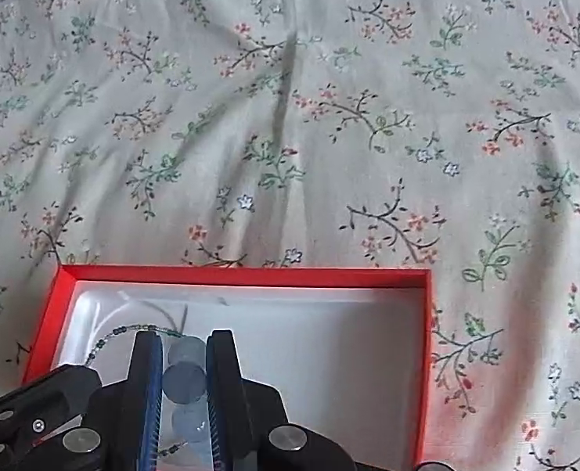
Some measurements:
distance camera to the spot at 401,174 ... 0.272 m
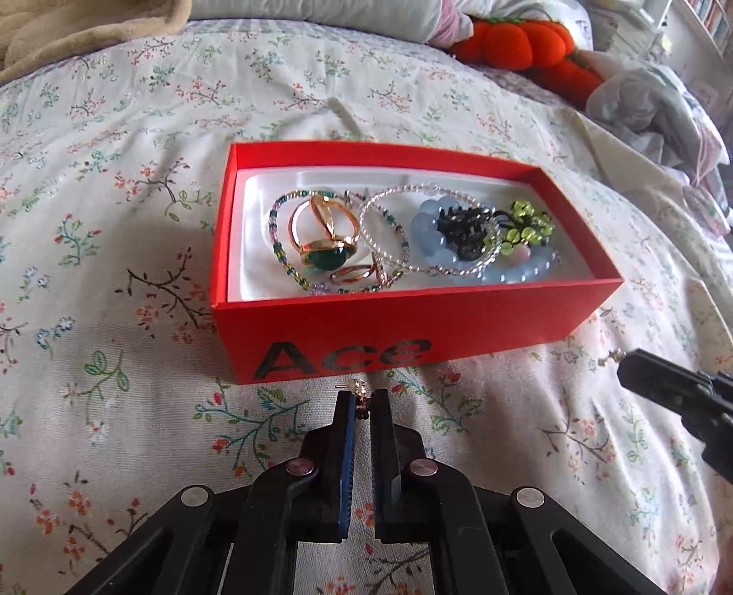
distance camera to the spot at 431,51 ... 0.535 m
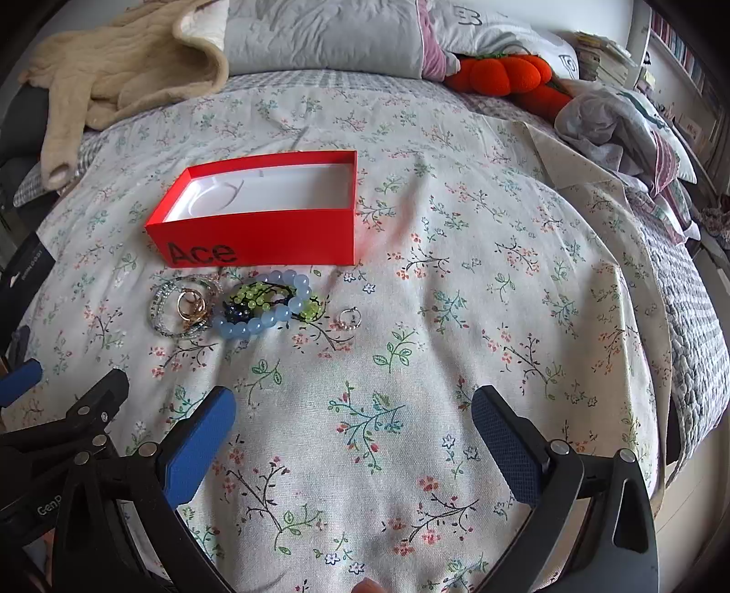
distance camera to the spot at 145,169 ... 0.319 m
